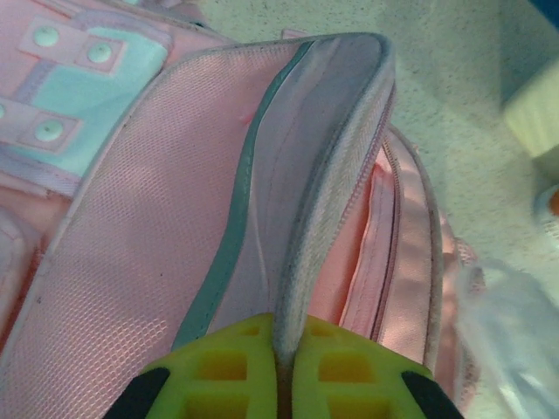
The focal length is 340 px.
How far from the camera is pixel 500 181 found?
0.347 metres

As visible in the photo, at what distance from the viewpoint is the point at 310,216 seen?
0.082 m

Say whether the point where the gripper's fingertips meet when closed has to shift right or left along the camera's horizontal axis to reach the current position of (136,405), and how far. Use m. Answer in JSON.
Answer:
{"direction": "left", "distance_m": 0.024}

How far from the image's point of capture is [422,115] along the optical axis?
367mm

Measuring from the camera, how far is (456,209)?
328mm

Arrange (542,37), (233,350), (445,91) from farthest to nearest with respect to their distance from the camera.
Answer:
(542,37) > (445,91) > (233,350)

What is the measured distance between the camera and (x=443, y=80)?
0.390 metres

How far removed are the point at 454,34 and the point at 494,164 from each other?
0.612ft

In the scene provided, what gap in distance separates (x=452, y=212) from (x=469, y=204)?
0.074 feet

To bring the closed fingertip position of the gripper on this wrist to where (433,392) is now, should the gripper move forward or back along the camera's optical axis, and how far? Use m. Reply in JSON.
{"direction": "back", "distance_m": 0.037}

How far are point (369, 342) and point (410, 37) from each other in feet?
1.435

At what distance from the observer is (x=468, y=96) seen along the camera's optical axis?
0.386 m

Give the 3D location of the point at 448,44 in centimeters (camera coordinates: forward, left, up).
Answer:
(41.5, -20.9, 20.4)

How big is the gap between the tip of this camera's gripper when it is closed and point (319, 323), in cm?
1.4

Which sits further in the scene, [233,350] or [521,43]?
[521,43]

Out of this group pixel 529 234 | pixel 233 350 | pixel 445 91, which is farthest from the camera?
pixel 445 91

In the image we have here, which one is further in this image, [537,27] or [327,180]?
[537,27]

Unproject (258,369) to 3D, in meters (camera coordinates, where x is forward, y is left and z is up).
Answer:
(0.063, 0.004, -0.030)

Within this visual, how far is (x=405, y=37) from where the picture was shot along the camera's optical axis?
1.345 ft

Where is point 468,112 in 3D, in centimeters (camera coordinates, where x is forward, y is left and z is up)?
(37.7, -21.2, 10.8)

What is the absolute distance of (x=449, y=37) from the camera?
420 mm

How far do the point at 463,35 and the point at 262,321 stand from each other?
484 millimetres

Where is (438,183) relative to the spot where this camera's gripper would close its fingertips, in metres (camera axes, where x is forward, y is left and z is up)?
(0.243, -0.156, 0.059)

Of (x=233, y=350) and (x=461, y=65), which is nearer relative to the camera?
(x=233, y=350)

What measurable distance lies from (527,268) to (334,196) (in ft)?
1.055

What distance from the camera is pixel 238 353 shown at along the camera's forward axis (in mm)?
70

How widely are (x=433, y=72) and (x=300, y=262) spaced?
401mm
